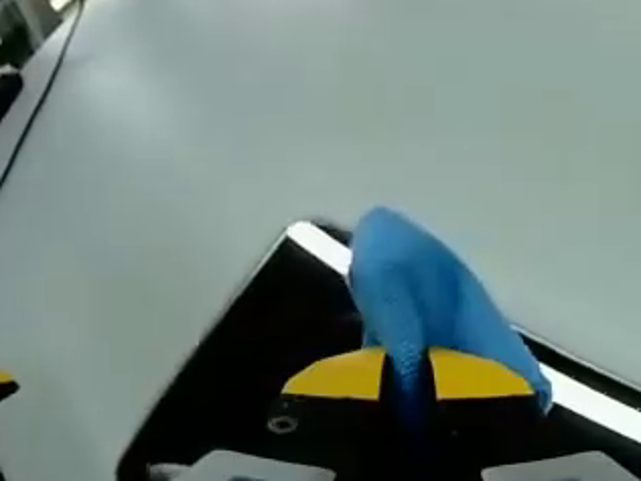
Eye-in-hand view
Between the cloth near [422, 301] and the surface at [110, 404], the nearer to the camera turns out to be the cloth near [422, 301].
From where the picture was taken, the surface at [313, 435] is about 78 millimeters away.
Weighing the surface at [282, 423] against the surface at [353, 19] for camera distance, the nearer is the surface at [282, 423].
The surface at [102, 354] is at a depth of 191 millimeters.
Between the surface at [270, 134] and the surface at [266, 33], the one that comes first in depth is the surface at [270, 134].
A string stretched from the cloth near [422, 301] to the surface at [282, 423] would measure 58 millimeters.
